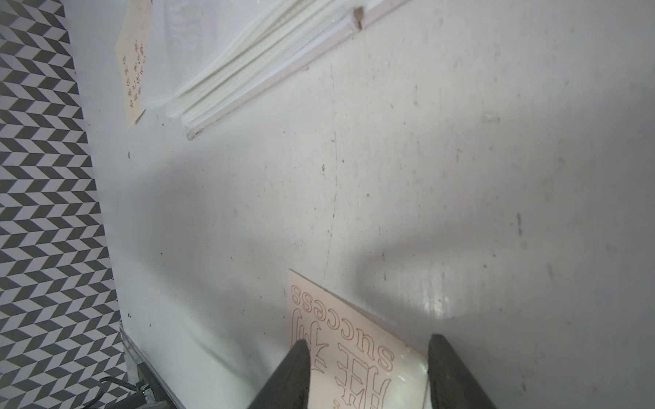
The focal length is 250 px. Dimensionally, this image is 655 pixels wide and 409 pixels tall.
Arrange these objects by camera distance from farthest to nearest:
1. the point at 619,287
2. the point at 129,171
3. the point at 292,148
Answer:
the point at 129,171 > the point at 292,148 > the point at 619,287

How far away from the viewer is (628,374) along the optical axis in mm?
59

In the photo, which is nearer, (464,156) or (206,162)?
(464,156)

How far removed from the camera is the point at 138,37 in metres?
0.269

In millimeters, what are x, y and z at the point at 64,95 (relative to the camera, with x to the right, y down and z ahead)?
(-553, -215, 561)

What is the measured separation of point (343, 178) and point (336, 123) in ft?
0.076

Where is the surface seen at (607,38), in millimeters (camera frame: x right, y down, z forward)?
(70, -39, 56)

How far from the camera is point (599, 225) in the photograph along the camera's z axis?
0.198 feet

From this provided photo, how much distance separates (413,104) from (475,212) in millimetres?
42

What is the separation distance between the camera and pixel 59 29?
556 millimetres

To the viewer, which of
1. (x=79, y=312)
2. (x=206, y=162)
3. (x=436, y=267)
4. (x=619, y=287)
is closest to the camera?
(x=619, y=287)

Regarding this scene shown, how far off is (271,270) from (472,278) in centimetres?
11.4

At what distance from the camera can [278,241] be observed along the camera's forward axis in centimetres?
14.9

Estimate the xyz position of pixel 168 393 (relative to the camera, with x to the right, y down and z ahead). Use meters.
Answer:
(-0.229, 0.255, 0.370)

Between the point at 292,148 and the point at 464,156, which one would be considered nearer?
the point at 464,156

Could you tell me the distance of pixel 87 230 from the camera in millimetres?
584

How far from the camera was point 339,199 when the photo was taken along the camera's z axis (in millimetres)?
115

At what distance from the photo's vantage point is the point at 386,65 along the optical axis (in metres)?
0.093

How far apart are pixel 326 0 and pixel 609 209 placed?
4.44 inches

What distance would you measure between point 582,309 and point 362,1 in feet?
0.394

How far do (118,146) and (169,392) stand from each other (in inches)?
13.38

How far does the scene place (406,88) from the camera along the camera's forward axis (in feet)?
0.292
